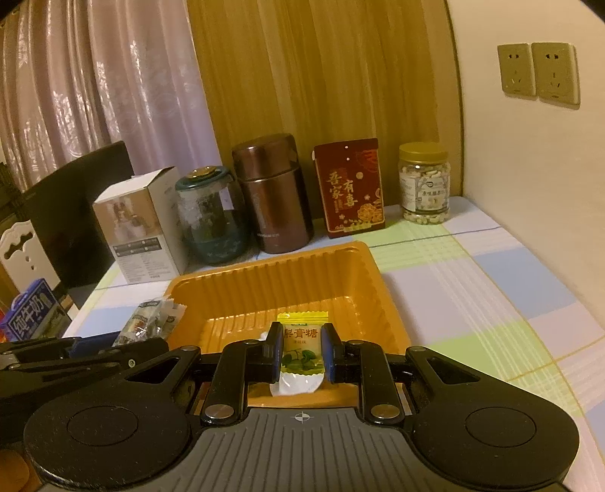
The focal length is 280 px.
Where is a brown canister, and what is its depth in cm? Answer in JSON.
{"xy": [265, 163], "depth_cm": 42.9}
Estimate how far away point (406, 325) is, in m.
0.313
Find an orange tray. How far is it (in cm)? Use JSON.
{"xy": [234, 303], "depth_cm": 37.9}
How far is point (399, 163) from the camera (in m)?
0.483
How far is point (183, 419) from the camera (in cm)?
5.2
